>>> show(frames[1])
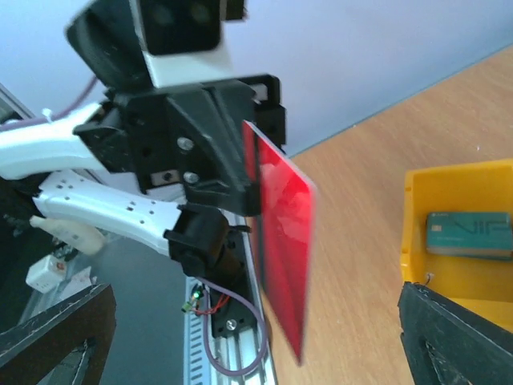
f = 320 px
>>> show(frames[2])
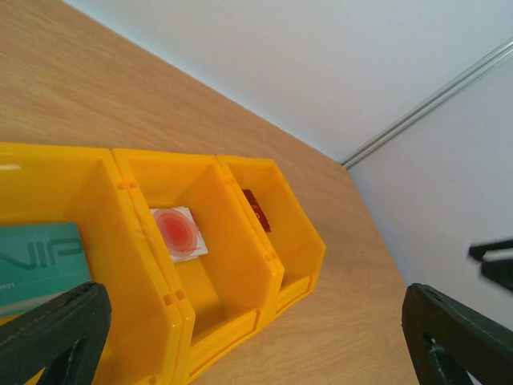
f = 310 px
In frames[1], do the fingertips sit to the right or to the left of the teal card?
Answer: left
